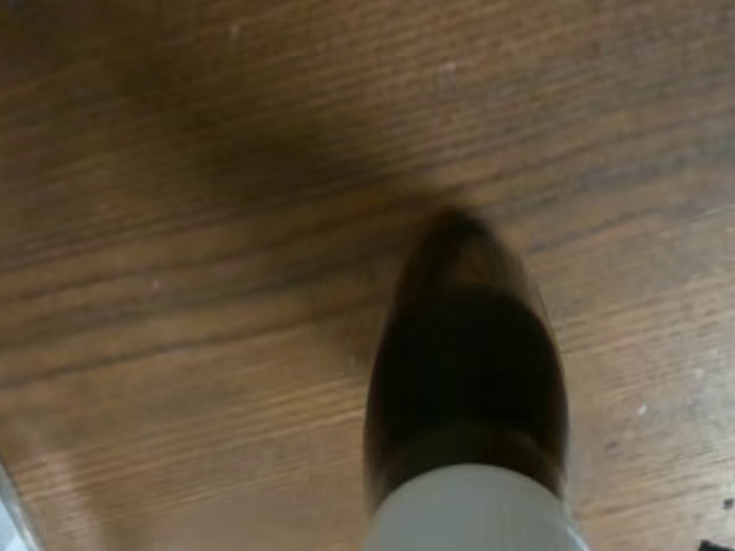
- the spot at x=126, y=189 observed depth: 18 cm
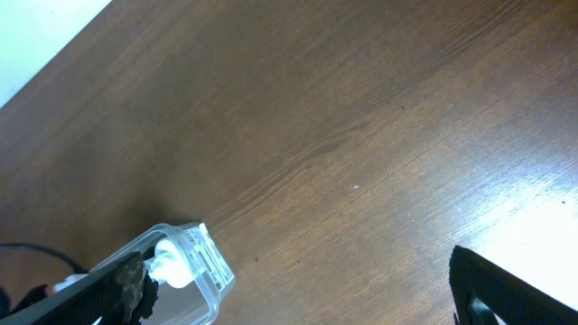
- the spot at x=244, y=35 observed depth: 44 cm
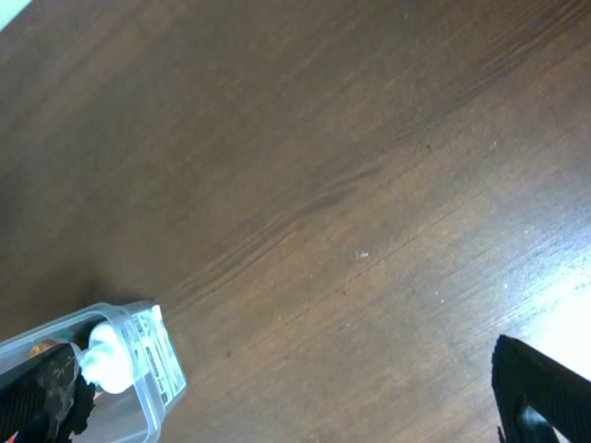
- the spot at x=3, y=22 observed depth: 47 cm
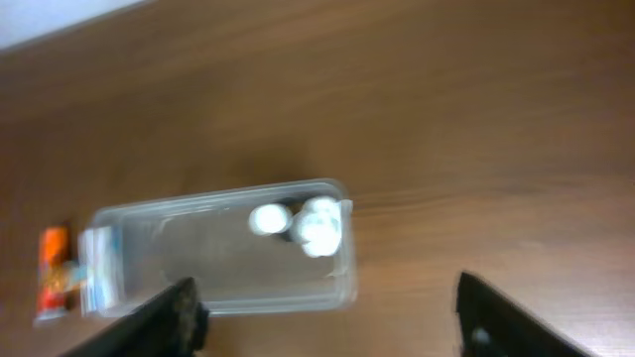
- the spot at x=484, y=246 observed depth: 39 cm
